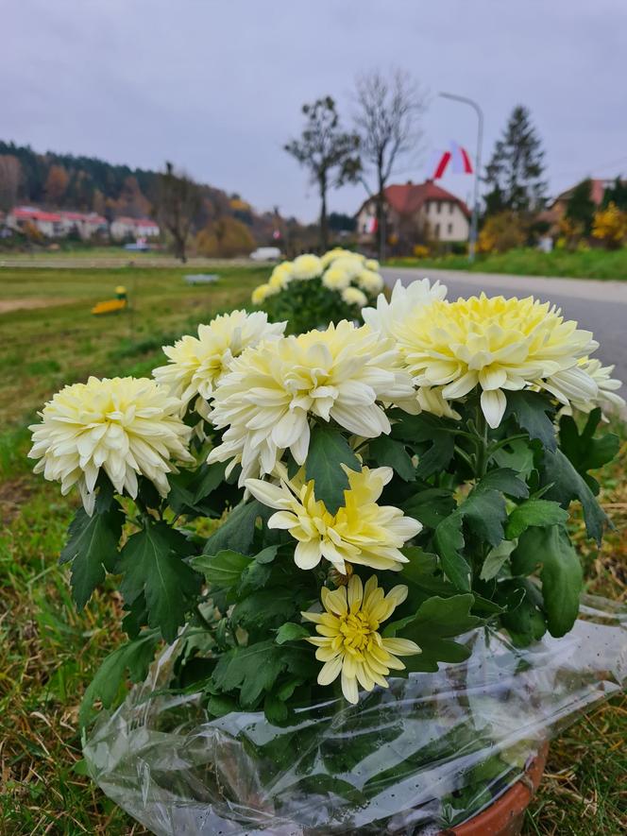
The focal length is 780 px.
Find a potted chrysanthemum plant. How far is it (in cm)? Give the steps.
Pixel: (319, 289)
Edge pixels: (253, 304), (381, 276)
Apparent size = √((381 - 253)² + (304 - 276)²) = 131 px
Physical size ≈ 39.0 cm
Depth = focal length × physical size / apparent size = 780 × 39.0 / 131 = 232.2 cm
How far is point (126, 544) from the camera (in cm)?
96.5
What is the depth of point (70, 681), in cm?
119.2
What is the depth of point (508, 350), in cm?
85.3
